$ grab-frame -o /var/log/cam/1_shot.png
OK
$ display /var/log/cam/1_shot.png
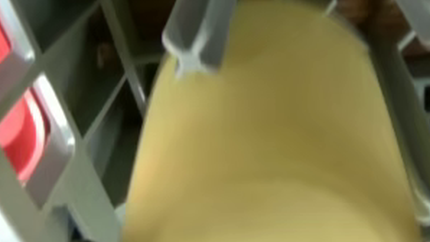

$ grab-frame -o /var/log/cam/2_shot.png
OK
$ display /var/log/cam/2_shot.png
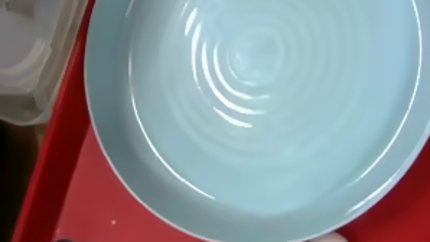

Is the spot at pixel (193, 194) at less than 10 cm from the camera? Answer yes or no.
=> No.
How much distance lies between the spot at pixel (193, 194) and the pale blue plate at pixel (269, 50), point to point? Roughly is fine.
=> 8 cm
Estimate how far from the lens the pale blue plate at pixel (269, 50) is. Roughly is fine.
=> About 24 cm from the camera.
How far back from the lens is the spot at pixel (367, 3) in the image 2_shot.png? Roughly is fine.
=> 22 cm, roughly.
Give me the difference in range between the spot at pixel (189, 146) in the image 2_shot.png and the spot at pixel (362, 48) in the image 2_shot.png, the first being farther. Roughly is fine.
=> Something like 4 cm.
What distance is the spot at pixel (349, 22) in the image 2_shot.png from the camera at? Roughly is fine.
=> It's 22 cm away.
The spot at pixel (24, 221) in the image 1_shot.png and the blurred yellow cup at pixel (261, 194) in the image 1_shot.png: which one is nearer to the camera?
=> Closer: the blurred yellow cup at pixel (261, 194) in the image 1_shot.png
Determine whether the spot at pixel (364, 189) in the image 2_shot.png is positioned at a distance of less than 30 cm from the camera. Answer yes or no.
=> Yes.
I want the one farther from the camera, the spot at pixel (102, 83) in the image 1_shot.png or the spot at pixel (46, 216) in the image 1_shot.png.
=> The spot at pixel (102, 83) in the image 1_shot.png is farther.
